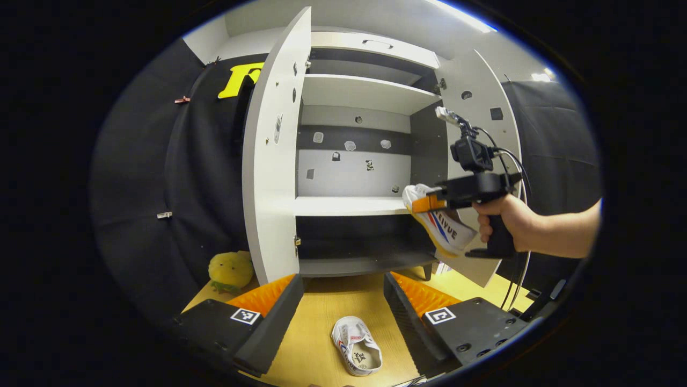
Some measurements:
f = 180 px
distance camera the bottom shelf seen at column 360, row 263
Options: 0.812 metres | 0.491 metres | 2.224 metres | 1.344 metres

0.491 metres

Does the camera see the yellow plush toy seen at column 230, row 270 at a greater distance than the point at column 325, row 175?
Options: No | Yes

No

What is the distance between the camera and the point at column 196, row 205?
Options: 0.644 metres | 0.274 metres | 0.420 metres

0.644 metres

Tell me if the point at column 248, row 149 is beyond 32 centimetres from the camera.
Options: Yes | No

No

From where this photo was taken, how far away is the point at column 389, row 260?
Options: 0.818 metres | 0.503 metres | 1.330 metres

0.503 metres

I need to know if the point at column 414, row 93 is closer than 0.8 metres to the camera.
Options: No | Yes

Yes

